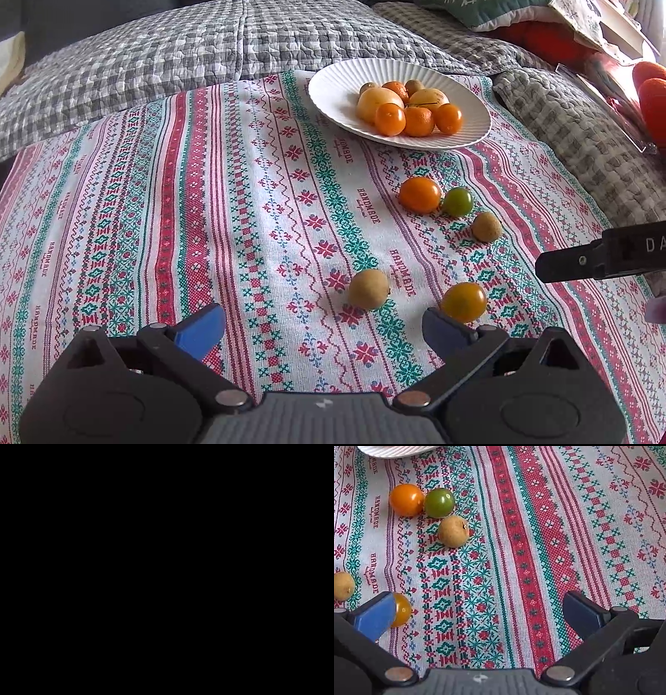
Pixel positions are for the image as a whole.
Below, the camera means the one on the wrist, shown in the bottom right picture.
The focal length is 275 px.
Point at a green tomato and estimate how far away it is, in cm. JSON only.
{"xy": [439, 502], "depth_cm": 23.0}
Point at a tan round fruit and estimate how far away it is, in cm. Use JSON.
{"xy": [453, 531], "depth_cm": 20.9}
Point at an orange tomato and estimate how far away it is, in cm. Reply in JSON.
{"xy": [406, 500], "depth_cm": 24.0}
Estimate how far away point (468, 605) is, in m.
0.20
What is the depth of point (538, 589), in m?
0.19
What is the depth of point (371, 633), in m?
0.09
